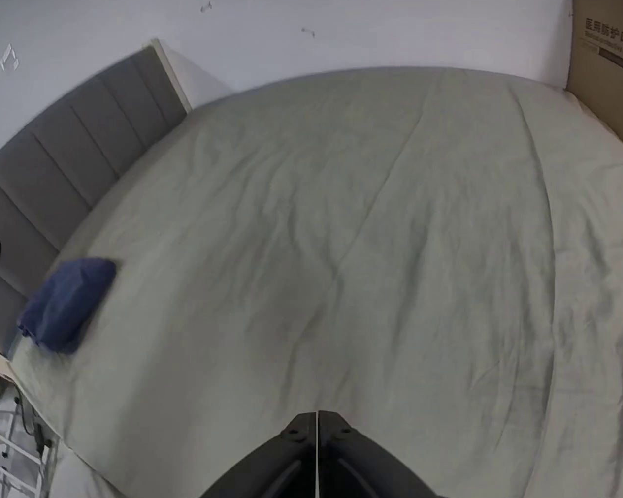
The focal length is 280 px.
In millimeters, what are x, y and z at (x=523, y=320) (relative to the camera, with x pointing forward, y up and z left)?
(201, -56, -194)

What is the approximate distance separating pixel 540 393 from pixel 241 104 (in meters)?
1.00

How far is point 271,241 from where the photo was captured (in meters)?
0.34

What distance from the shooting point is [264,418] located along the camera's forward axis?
0.20m

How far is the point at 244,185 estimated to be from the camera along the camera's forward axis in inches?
17.70

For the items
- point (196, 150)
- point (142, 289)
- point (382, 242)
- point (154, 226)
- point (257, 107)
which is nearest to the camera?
point (382, 242)

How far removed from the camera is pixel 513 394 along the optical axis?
16.2 centimetres

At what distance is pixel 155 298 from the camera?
0.33 meters

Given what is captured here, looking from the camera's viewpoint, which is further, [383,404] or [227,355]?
[227,355]

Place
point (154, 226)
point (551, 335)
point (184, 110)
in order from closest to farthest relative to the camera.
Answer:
point (551, 335) < point (154, 226) < point (184, 110)

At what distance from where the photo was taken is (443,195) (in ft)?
1.08

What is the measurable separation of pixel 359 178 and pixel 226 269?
217 mm

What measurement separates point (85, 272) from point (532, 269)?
1.999ft

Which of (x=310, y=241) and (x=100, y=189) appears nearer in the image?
(x=310, y=241)

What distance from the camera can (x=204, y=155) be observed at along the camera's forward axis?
0.60m

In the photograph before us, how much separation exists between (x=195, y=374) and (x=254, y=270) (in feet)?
0.43

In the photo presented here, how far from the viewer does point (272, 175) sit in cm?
44.6

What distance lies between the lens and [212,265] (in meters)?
0.34

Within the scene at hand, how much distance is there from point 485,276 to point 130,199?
0.72m

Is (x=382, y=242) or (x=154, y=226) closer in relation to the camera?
(x=382, y=242)

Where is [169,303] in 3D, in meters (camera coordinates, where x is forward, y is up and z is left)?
(0.316, -0.063, 0.178)

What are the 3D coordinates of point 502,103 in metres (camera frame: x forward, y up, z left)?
(0.511, 0.365, -0.438)

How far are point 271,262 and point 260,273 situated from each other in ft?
0.06
